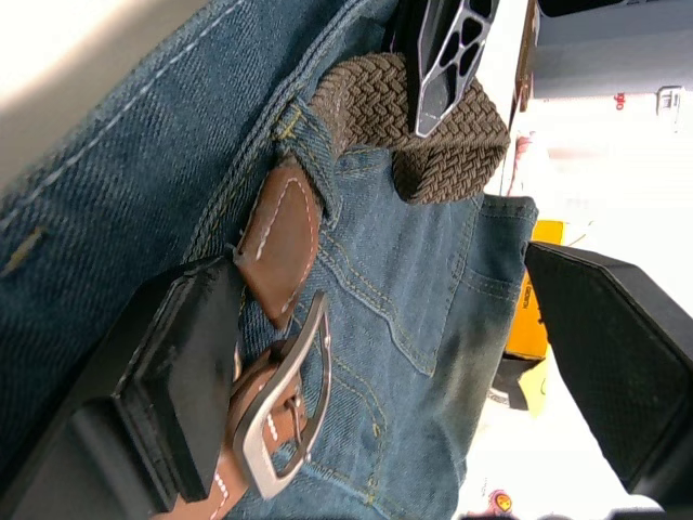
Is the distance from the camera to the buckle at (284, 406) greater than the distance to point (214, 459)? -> Yes
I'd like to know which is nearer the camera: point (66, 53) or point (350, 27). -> Point (66, 53)
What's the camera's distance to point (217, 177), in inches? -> 3.7 inches
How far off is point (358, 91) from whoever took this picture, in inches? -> 5.1 inches
